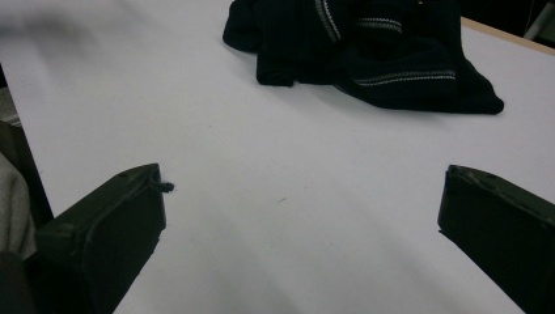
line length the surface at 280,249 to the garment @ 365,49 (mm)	182
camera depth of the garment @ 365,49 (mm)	244
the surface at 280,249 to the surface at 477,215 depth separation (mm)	89
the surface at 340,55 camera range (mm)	245
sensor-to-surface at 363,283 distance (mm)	154
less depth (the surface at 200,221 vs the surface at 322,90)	surface at 200,221
